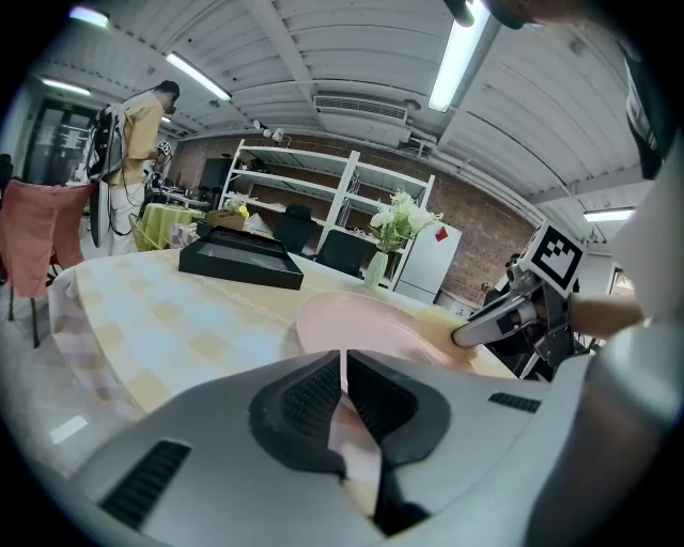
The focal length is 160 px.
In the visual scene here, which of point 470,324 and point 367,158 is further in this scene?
point 367,158

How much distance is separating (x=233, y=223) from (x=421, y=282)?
1.950 metres

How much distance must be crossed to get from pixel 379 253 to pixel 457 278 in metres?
2.504

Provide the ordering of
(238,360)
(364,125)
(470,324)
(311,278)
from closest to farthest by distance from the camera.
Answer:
(238,360) < (470,324) < (311,278) < (364,125)

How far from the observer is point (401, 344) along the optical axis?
0.786 ft

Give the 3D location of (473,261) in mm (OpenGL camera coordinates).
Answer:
(2152, 187, -2195)

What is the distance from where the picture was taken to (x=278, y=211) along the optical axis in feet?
6.735

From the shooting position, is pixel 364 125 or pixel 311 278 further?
pixel 364 125

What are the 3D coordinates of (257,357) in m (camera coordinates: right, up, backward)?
(-0.079, -0.080, -0.132)

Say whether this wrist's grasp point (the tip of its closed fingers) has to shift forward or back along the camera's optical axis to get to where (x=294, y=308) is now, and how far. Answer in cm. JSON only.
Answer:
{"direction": "forward", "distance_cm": 13.8}

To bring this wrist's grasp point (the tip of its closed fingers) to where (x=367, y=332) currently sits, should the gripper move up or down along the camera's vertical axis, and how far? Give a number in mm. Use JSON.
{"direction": "down", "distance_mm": 41}

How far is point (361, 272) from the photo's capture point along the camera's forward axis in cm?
164.8

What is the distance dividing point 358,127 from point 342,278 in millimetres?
2533

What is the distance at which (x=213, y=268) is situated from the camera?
0.738ft

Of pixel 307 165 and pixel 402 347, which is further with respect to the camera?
pixel 307 165

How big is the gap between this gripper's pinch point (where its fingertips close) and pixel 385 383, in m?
0.048

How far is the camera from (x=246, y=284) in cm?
25.5

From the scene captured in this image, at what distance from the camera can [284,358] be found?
145 mm

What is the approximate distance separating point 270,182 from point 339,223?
4.237 feet

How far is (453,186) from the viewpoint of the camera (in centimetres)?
207.3

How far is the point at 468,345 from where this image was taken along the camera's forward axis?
0.164 meters

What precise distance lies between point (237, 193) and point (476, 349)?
2978 mm

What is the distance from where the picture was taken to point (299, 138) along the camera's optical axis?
238.2cm

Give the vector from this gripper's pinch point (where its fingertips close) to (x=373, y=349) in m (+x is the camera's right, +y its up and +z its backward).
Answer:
(0.035, -0.051, -0.094)

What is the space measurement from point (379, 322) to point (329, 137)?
3.091 meters

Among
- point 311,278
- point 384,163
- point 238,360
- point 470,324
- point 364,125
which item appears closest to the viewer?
point 238,360

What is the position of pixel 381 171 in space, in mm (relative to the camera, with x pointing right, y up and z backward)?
(467, 1201, -1702)
